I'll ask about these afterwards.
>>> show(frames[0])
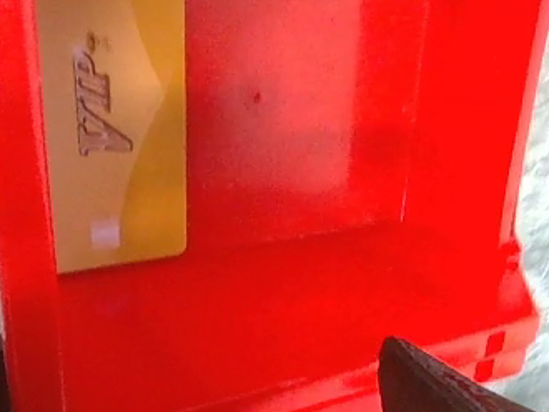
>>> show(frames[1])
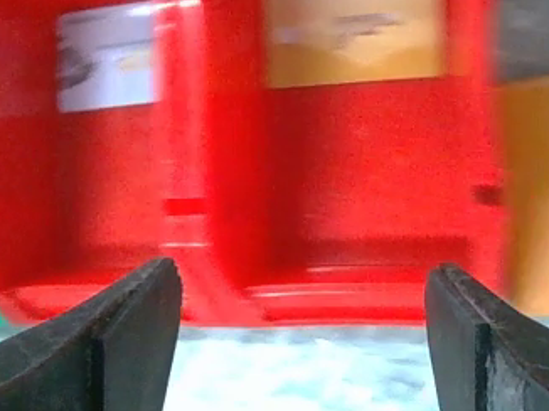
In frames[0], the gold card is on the left.
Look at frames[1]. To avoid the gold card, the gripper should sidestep left.
